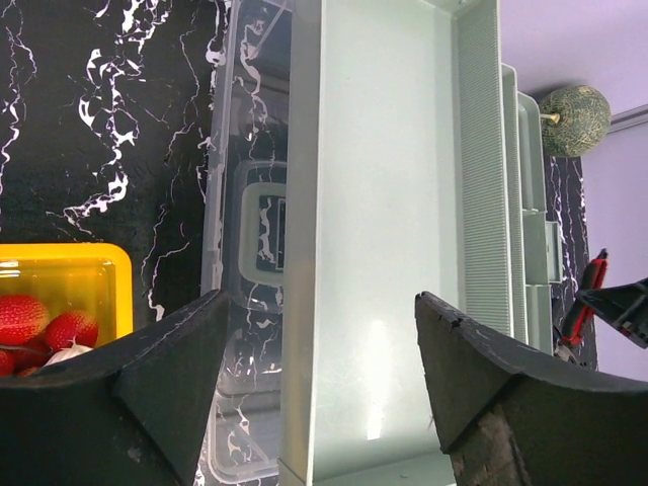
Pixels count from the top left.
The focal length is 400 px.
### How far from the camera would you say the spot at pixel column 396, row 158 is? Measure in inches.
Depth: 11.8 inches.

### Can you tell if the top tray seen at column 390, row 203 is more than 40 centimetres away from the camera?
no

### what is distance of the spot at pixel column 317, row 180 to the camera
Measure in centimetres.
21.9 centimetres or so.

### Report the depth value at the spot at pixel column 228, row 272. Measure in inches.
Close to 16.7 inches.

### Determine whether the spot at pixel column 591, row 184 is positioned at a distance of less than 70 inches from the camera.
yes

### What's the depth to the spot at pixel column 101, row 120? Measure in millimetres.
Estimated at 375 millimetres.

